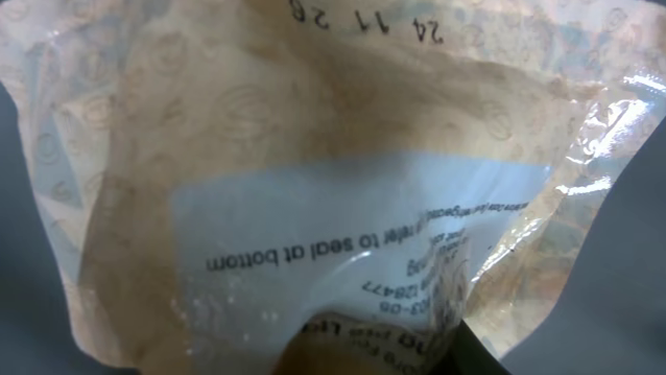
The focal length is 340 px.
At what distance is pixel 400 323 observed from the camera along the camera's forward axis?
63mm

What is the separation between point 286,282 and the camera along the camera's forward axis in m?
0.06

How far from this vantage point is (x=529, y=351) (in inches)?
4.22

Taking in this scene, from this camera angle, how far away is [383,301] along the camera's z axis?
6.2 centimetres

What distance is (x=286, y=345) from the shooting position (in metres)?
0.07

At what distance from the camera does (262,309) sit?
65 millimetres

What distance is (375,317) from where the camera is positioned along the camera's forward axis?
63 millimetres

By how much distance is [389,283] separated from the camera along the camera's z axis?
62mm

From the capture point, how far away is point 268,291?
64 mm
